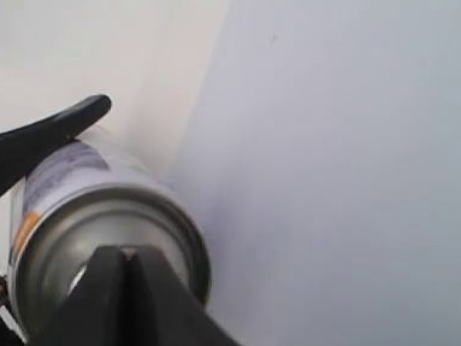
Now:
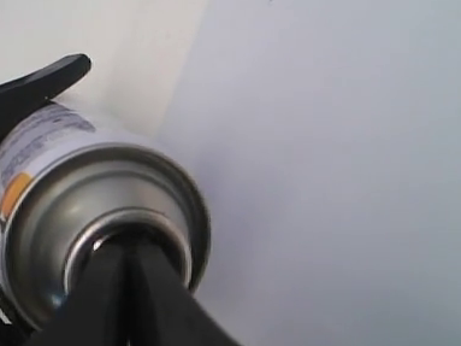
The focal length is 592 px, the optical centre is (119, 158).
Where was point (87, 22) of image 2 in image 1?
[110, 62]
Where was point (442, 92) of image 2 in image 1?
[438, 127]
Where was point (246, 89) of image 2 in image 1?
[257, 125]
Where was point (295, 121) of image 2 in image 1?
[303, 155]
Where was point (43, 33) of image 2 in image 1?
[70, 72]
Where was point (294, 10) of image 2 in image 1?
[300, 50]
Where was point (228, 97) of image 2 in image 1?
[241, 132]
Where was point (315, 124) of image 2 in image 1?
[322, 158]
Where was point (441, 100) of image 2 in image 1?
[437, 135]
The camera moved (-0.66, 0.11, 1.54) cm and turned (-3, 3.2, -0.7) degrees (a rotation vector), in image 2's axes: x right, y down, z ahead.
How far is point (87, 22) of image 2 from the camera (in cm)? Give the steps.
Match in image 1: (110, 62)
Lens distortion: small
Without the rotation = (110, 62) rotated by (3, -3.2, 0.7) degrees = (78, 29)
Disparity in x = 78 - 87 = -9 px, too small to triangulate
Depth ≈ 36.0 cm
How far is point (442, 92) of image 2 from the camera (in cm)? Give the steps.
Match in image 1: (438, 127)
Lens distortion: small
Without the rotation = (438, 127) rotated by (3, -3.2, 0.7) degrees = (398, 101)
Disparity in x = 398 - 442 = -44 px
Pixels from centre = 398 - 119 = 279 px
Depth = (focal length * move right - pixels from centre * move ahead) / disparity = (592 * (-0.66) - 279 * 1.54) / (-44) = (-390.72 - 429.66) / (-44) = -820.38 / (-44) = 18.6 cm
